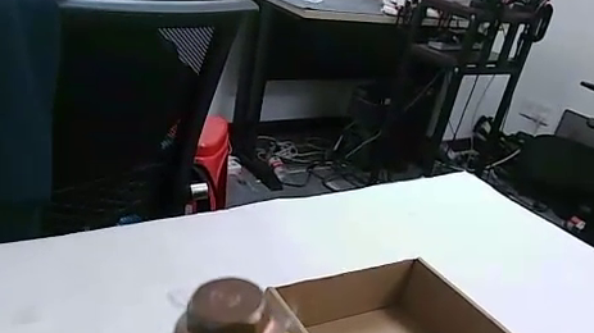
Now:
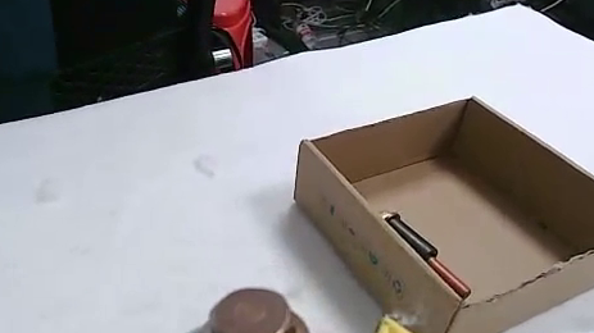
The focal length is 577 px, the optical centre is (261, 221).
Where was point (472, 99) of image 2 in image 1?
[418, 259]
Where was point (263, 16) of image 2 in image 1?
[239, 146]
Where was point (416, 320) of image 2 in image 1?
out of view
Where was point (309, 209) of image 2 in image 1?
out of view
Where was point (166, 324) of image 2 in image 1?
out of view
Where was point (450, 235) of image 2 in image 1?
out of view
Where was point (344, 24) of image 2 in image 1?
[314, 160]
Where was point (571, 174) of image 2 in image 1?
out of view
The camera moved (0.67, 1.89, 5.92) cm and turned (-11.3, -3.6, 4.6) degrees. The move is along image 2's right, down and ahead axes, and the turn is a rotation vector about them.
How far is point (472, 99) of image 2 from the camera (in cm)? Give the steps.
In image 1: (418, 259)
Lens distortion: small
Without the rotation = (418, 259) rotated by (11.3, 3.6, -4.6) degrees = (457, 130)
Parallax in y = 130 − 99 = 31 px
Pixels from centre = 130 − 221 = -91 px
Depth = (focal length × move down − pixels from centre × move ahead) ÷ parallax = (577 × 1.89 − (-91) × 5.92) ÷ 31 = (1090.53 − (-538.72)) ÷ 31 = 1629.25 ÷ 31 = 52.6 cm
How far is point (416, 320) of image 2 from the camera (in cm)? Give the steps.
In image 1: out of view, so can't triangulate
Depth by eye ≈ 38.0 cm
